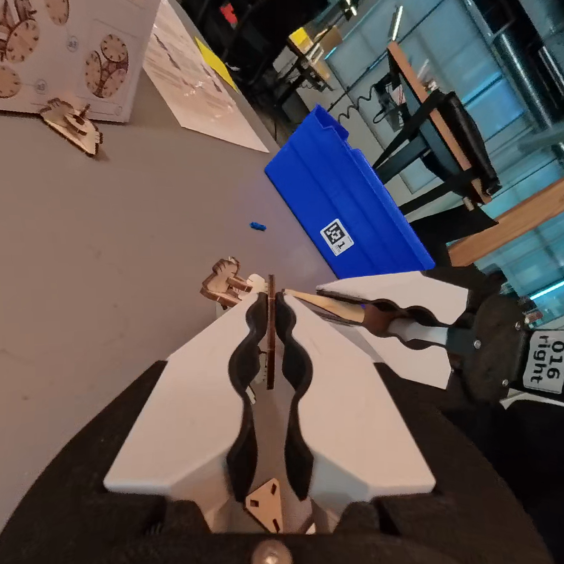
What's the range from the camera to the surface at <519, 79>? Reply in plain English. Relative to the camera, the surface at <519, 79> sits at a depth of 539.0 centimeters.
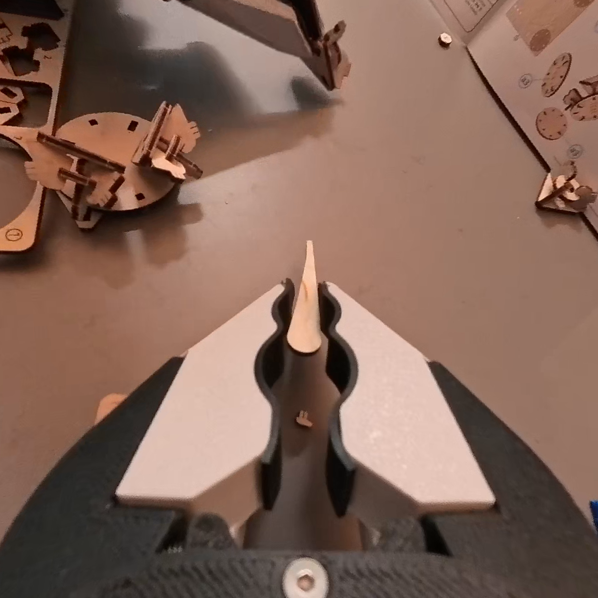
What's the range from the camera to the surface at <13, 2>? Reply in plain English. Relative to the camera, the surface at <13, 2> sits at a depth of 19.2 centimeters.
